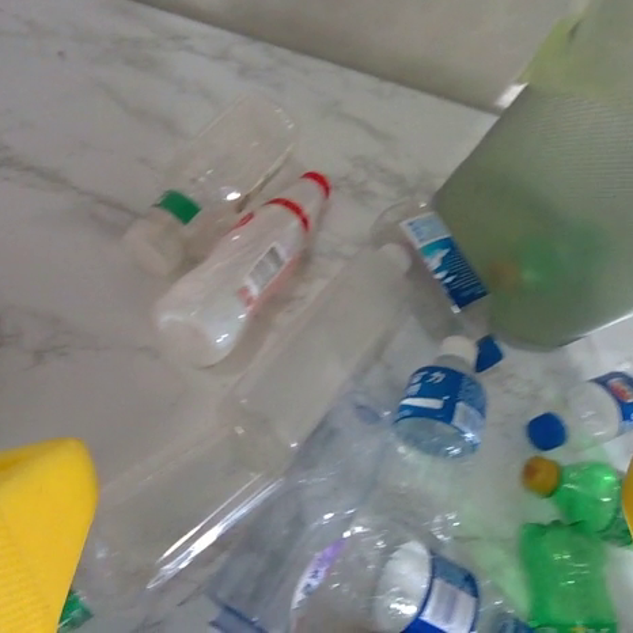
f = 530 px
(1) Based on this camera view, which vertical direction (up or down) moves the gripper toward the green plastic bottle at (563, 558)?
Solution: Down.
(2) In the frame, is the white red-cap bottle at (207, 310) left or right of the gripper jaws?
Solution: Left.
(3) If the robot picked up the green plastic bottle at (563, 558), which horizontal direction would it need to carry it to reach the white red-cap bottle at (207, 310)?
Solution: Left.
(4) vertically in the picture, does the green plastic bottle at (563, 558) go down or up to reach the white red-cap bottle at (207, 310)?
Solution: Up.
